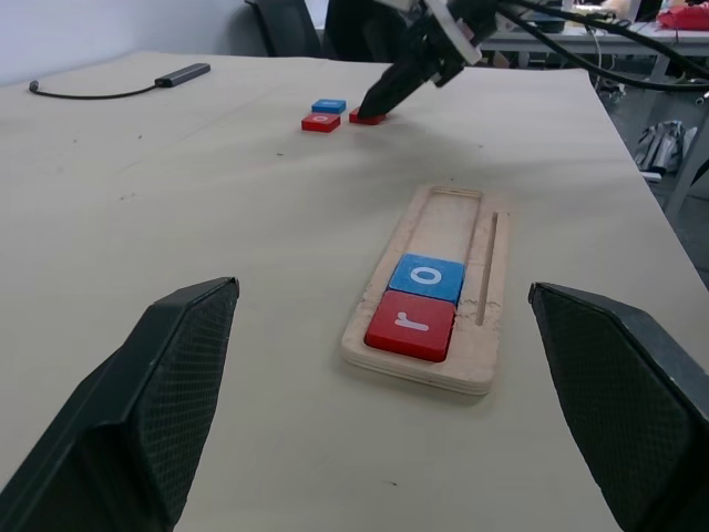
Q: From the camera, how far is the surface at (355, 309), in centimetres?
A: roughly 22.7 centimetres
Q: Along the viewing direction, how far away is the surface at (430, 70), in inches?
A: roughly 15.4 inches
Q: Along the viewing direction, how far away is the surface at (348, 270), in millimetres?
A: roughly 255 millimetres
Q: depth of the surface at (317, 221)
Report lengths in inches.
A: roughly 11.9 inches
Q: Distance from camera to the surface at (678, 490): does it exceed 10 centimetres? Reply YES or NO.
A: NO
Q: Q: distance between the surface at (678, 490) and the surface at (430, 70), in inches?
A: roughly 15.4 inches
